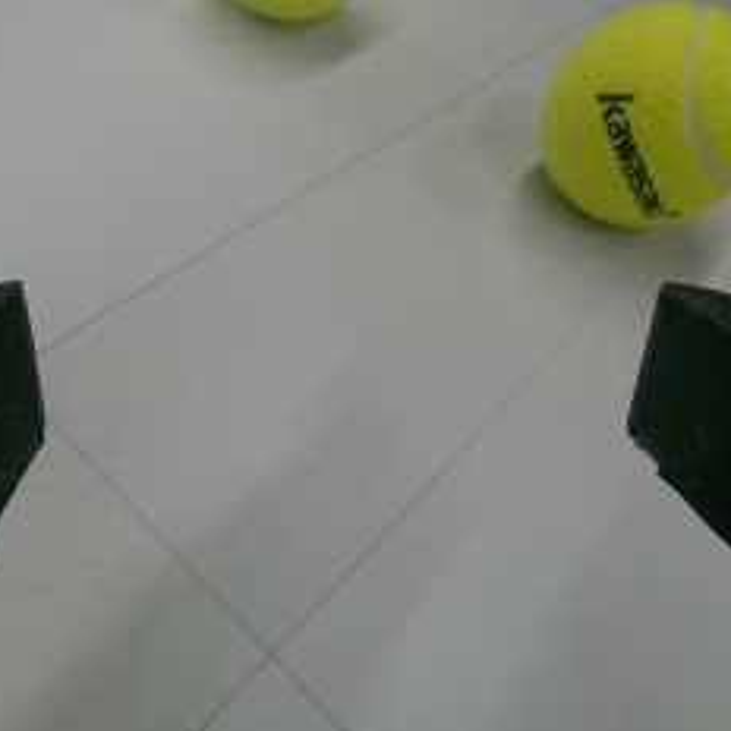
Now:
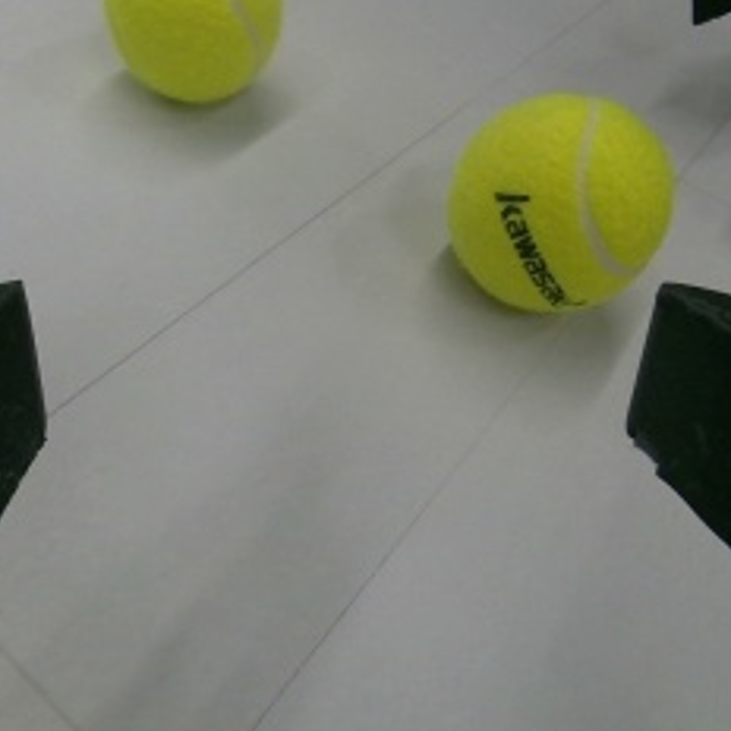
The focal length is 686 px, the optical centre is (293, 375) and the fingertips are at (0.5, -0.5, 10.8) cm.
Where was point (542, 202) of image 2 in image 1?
[647, 100]
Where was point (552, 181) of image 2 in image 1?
[660, 79]
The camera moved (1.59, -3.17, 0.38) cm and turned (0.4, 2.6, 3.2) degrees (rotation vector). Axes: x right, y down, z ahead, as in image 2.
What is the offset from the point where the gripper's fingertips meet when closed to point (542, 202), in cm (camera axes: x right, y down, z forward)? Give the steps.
Same point in image 1: (647, 100)
Lens distortion: small
Without the rotation = (647, 100) rotated by (-0.4, -2.6, -3.2) degrees = (592, 93)
Parallax in y = 93 - 202 = -109 px
Pixels from centre = 93 - 375 = -282 px
Depth = (focal length * move down - pixels from centre * move ahead) / parallax = (686 * (-3.17) - (-282) * 0.38) / (-109) = (-2174.62 - (-107.16)) / (-109) = -2067.46 / (-109) = 19.0 cm
Right of the camera = (x - centre x) * depth / focal length = (542 - 293) * 19.0 / 686 = 6.9 cm
Down from the camera = (y - centre y) * depth / focal length = (202 - 375) * 19.0 / 686 = -4.8 cm
Offset = (right, down, depth) - fingertips = (6.9, -4.8, 19.0) - (0.5, -0.5, 10.8) = (6.4, -4.3, 8.2) cm
Between the fingers? no
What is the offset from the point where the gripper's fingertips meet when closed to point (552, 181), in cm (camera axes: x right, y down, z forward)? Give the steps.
Same point in image 1: (660, 79)
Lens distortion: small
Without the rotation = (660, 79) rotated by (-0.4, -2.6, -3.2) degrees = (604, 72)
Parallax in y = 72 - 181 = -109 px
Pixels from centre = 72 - 375 = -303 px
Depth = (focal length * move down - pixels from centre * move ahead) / parallax = (686 * (-3.17) - (-303) * 0.38) / (-109) = (-2174.62 - (-115.14)) / (-109) = -2059.48 / (-109) = 18.9 cm
Right of the camera = (x - centre x) * depth / focal length = (552 - 293) * 18.9 / 686 = 7.1 cm
Down from the camera = (y - centre y) * depth / focal length = (181 - 375) * 18.9 / 686 = -5.3 cm
Offset = (right, down, depth) - fingertips = (7.1, -5.3, 18.9) - (0.5, -0.5, 10.8) = (6.6, -4.8, 8.1) cm
Between the fingers? no
